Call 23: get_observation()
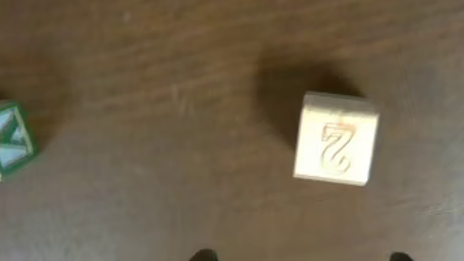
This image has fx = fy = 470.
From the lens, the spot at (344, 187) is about 22.2 centimeters away.
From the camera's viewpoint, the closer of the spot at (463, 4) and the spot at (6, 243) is the spot at (463, 4).
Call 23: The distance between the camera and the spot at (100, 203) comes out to 24.6 centimeters.
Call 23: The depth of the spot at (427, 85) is 20.1 centimeters.
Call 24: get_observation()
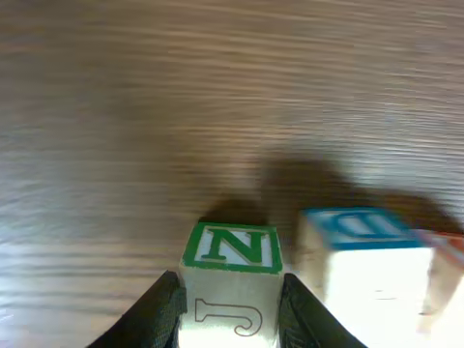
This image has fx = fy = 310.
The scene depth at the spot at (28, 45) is 9.3 centimeters.
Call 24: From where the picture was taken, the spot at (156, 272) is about 12.0 centimeters away.
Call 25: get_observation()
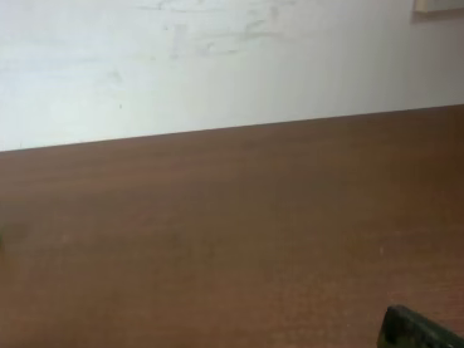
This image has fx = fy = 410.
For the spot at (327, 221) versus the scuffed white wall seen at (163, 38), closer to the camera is the spot at (327, 221).
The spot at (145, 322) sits 31.0 centimeters from the camera.
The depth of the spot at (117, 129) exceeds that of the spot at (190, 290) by 27.9 centimeters.
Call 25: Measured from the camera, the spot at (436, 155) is 52.8 centimeters away.
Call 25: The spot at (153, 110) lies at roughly 61.1 centimeters from the camera.
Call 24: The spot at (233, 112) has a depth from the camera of 10.4 centimeters.
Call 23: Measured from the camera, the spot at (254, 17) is 20.6 centimeters away.
